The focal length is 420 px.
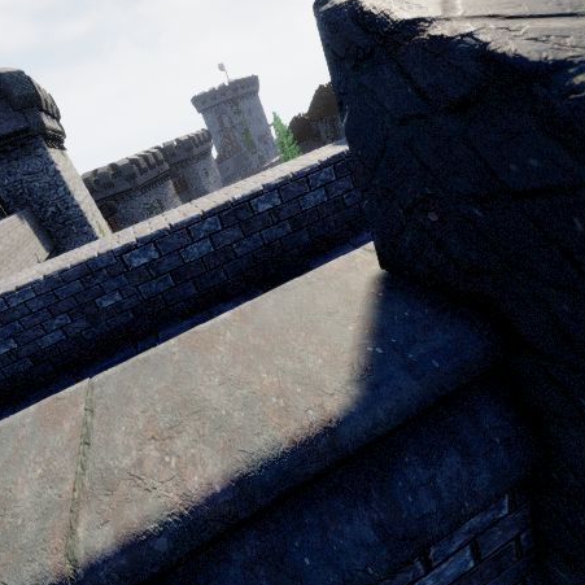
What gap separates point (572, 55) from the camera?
779mm

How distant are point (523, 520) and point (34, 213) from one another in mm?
30027

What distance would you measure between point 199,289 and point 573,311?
434 centimetres

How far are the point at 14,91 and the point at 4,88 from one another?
1.90 ft

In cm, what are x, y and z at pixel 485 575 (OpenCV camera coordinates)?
(73, 107, 149)

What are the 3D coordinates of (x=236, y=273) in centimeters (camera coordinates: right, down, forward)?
(-66, -22, 502)

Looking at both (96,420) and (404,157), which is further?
(96,420)

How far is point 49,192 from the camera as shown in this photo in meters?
26.2

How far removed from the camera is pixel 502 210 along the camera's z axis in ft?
3.29

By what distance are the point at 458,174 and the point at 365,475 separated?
87 cm

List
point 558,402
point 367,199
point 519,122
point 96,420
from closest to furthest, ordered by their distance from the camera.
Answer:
point 519,122, point 558,402, point 96,420, point 367,199

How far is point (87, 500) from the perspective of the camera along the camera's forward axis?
1099 mm

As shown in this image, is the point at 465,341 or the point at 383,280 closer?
the point at 465,341

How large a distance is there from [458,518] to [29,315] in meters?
4.53

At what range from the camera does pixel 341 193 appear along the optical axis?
17.1ft

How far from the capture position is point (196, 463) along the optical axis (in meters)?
1.08

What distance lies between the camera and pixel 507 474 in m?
1.21

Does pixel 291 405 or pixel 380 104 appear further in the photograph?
pixel 380 104

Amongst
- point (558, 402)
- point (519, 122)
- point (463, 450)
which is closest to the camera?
point (519, 122)

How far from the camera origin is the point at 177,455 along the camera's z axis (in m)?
1.13

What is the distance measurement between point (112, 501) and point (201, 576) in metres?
0.31

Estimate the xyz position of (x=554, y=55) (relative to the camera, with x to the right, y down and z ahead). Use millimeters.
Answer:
(494, -444, 791)

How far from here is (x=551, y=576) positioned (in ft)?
5.07
